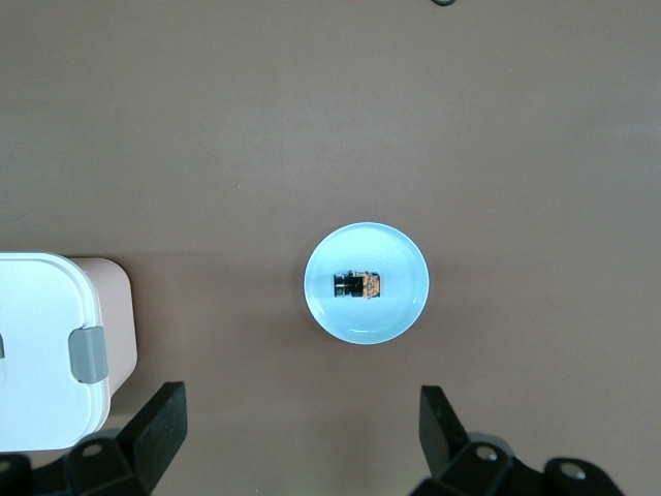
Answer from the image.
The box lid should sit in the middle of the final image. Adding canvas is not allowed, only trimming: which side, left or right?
Right.
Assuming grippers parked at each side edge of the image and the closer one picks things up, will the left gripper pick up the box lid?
Yes.
